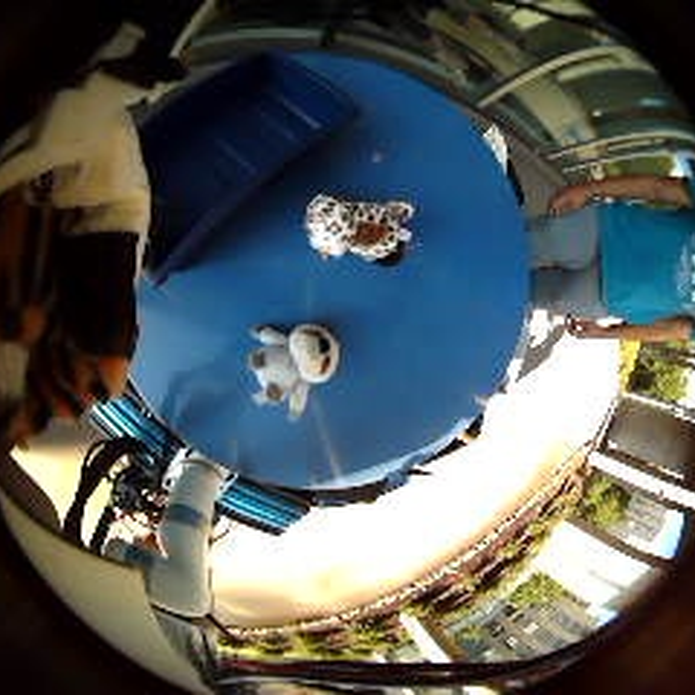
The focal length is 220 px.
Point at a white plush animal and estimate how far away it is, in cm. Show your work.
Pixel: (296, 360)
Endpoints: (293, 328), (293, 418)
Size in the image = 418 − 328 = 90 px
Real size ≈ 13.5 cm
Distance from the camera = focal length × real size / size in the image = 220 × 13.5 / 90 = 33.0 cm
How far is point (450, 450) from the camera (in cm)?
118.5
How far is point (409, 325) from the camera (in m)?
0.43
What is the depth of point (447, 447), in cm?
118.1
